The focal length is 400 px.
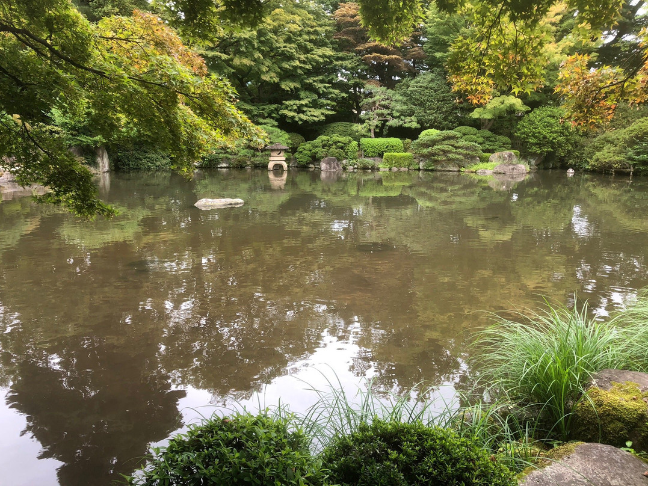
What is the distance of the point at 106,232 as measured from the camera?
694 cm

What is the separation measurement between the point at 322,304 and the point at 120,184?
1169 cm

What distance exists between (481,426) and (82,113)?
132 inches

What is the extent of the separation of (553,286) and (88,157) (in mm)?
17462

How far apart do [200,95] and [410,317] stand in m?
2.67

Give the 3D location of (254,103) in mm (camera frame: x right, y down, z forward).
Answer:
(-4063, -8111, 23285)

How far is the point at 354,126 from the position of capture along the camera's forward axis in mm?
22530

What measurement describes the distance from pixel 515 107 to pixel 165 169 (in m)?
17.7

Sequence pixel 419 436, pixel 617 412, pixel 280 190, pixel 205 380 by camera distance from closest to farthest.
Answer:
pixel 419 436 < pixel 617 412 < pixel 205 380 < pixel 280 190

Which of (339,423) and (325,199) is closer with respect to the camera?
(339,423)

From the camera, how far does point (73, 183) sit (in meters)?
2.77

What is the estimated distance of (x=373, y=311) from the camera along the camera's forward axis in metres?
4.02

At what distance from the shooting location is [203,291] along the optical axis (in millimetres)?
4489

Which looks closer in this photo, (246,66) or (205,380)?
(205,380)

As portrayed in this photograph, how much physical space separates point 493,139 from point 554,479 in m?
22.1

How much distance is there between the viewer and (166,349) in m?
3.27

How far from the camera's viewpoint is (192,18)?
2233 mm

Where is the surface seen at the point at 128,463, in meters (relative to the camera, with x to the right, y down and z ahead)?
(-1.03, 1.16, 2.11)

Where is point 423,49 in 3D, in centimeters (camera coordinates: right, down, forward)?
(574, -1121, 2309)

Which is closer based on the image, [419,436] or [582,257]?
[419,436]

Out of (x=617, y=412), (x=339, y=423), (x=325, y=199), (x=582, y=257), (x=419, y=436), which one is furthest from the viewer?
(x=325, y=199)

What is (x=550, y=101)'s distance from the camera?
66.0ft

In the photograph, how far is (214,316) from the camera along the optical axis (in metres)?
3.88
